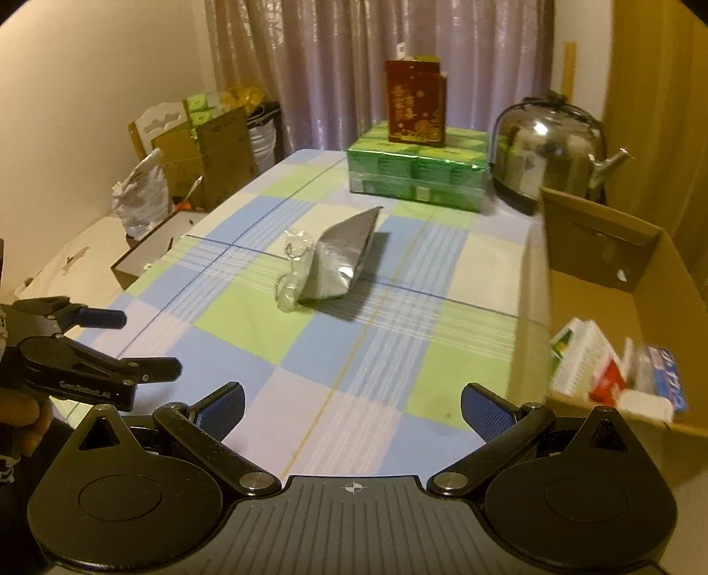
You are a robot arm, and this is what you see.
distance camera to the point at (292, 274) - 39.8 cm
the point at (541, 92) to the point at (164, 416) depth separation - 93.9 cm
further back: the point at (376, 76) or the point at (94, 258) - The point at (376, 76)
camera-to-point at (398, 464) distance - 26.6 cm
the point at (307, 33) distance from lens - 114.4 cm
